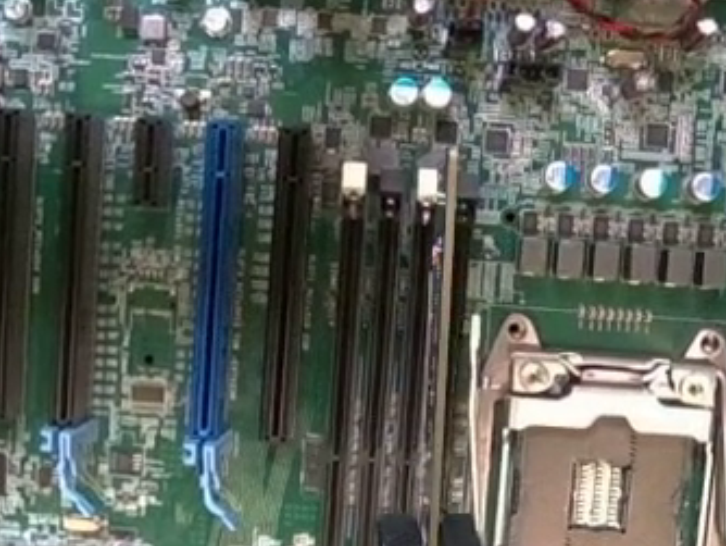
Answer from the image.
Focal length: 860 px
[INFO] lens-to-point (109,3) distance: 24.8 centimeters.
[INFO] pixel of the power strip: Not in frame.
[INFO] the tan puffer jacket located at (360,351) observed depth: Not in view.
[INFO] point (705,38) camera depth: 23.8 centimeters.
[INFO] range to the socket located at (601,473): 24.7 centimeters.
